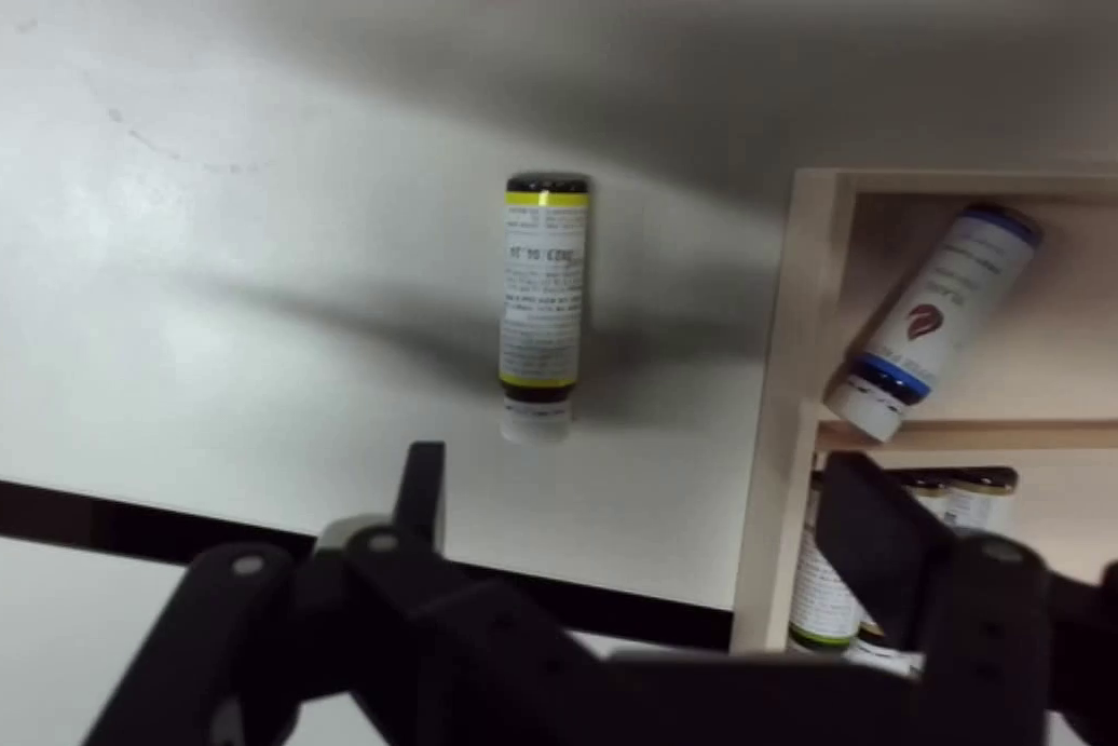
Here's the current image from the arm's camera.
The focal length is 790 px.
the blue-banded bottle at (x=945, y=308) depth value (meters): 0.24
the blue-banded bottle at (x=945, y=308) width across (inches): 1
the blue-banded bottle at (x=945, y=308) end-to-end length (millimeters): 78
